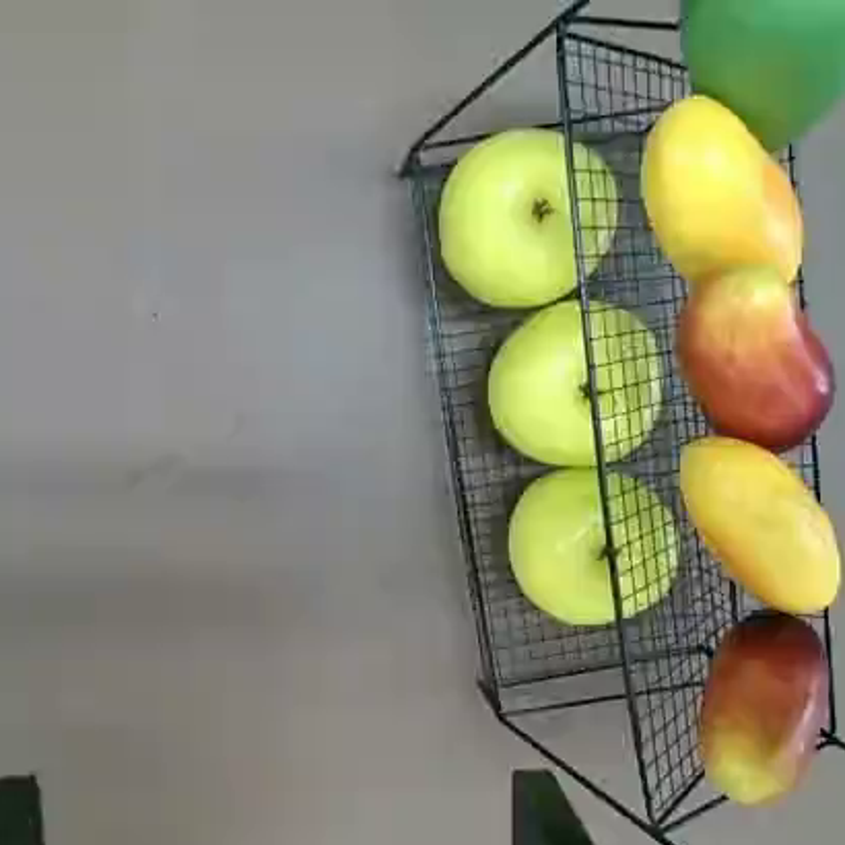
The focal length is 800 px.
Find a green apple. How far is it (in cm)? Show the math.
Position in the image: (543, 400)
Edges: (489, 383), (662, 383)
Span in the image = 662 - 489 = 173 px
Actual span ~ 10.7 cm
Distance from the camera = focal length * actual span / span in the image = 800 * 10.7 / 173 = 49.5 cm
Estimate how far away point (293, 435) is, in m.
0.584
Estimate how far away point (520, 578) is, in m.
0.551
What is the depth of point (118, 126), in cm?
55.2
